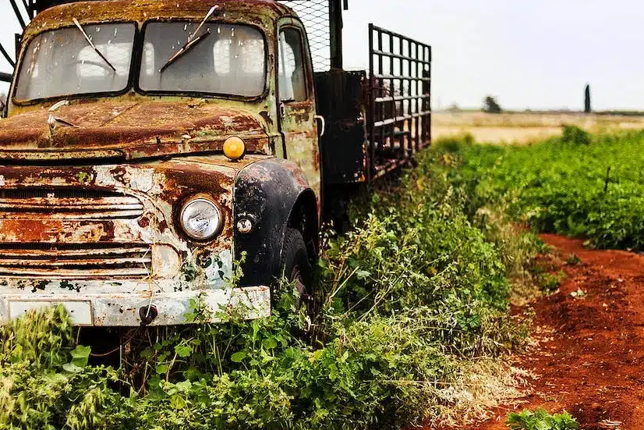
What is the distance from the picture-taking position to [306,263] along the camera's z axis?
6760mm

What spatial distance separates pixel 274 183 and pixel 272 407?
1432 mm

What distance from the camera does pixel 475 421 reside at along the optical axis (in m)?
6.54

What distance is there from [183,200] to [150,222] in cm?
23

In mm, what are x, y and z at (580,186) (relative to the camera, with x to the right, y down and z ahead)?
(4347, -486, 16645)

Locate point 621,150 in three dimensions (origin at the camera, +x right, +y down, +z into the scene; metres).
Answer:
(8.10, -1.75, 26.77)

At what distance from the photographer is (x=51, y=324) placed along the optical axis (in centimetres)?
546

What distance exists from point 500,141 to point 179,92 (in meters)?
31.9

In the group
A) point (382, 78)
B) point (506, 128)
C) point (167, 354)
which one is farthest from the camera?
point (506, 128)

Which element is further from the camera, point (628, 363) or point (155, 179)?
point (628, 363)

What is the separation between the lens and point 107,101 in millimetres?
7176

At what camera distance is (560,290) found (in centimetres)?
1097

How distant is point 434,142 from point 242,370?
1092 inches

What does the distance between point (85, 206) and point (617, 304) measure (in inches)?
239

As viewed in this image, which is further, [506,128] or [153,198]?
[506,128]

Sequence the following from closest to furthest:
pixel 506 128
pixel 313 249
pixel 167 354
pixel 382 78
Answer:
pixel 167 354, pixel 313 249, pixel 382 78, pixel 506 128

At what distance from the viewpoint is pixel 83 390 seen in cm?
517

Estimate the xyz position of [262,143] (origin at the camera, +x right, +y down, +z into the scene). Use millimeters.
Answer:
(-425, -511, 6989)

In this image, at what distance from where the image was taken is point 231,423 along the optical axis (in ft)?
17.0

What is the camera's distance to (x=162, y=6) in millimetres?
7686

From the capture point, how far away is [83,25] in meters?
7.71

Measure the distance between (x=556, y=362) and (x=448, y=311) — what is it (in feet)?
4.03

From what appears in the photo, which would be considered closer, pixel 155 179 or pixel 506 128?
pixel 155 179
